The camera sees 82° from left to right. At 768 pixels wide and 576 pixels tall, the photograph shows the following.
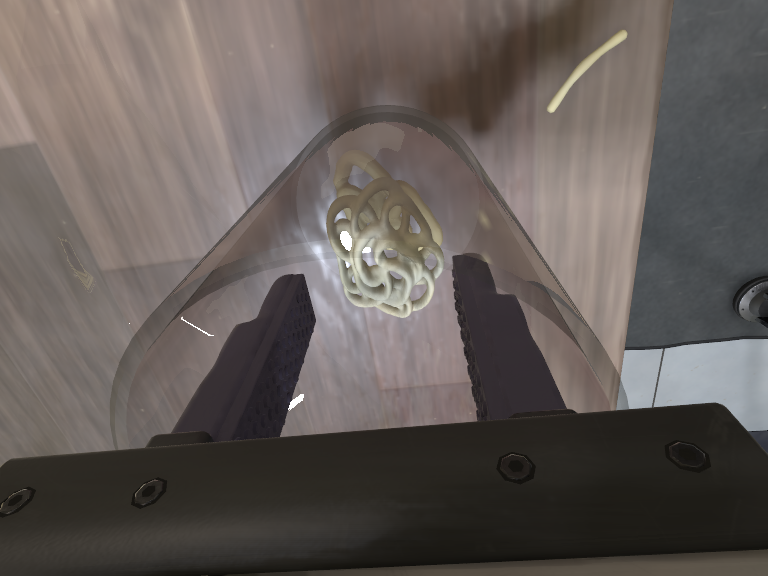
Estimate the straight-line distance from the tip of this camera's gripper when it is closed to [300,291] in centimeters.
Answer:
2.8

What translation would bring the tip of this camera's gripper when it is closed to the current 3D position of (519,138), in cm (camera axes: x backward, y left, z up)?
(-6.0, -6.6, 7.3)

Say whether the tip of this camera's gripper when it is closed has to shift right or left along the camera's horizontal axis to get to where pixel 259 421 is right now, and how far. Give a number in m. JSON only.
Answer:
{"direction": "left", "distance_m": 0.028}

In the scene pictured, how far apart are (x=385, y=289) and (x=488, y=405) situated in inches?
3.63

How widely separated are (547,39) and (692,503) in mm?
198

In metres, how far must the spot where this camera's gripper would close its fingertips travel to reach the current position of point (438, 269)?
0.030

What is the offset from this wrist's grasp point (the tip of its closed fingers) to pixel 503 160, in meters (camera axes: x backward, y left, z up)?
(-0.065, -0.060, 0.064)

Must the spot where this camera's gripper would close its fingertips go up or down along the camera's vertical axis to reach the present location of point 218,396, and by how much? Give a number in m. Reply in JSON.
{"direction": "down", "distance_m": 0.024}

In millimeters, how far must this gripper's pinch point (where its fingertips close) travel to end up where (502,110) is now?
115

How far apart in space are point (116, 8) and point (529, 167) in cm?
20.1

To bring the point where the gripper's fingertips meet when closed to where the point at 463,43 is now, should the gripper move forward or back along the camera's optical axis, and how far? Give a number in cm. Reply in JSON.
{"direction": "forward", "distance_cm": 4.1}

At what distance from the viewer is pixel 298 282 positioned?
5.68 inches

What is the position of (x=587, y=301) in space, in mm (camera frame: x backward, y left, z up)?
(-255, -118, -8)

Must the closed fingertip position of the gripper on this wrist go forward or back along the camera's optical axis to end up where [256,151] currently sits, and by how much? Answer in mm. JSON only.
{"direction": "forward", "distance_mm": 67}

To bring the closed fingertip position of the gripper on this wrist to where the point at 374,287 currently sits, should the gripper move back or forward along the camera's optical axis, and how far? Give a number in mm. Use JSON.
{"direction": "forward", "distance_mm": 23}

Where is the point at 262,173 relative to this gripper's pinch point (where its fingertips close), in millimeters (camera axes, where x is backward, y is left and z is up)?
(-72, 61, 59)

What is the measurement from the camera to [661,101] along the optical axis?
701 mm

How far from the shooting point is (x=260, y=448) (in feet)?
0.216

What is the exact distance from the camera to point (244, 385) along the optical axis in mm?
101

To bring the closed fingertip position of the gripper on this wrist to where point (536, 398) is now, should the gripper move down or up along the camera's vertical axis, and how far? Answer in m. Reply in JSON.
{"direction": "down", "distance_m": 0.020}
